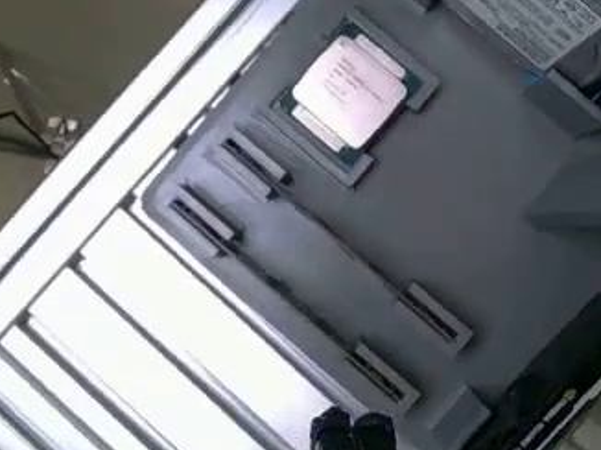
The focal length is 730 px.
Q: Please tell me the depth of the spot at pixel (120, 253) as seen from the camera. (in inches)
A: 14.1 in.
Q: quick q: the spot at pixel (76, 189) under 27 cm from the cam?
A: No.
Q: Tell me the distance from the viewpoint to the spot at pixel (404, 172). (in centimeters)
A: 34.1 cm.
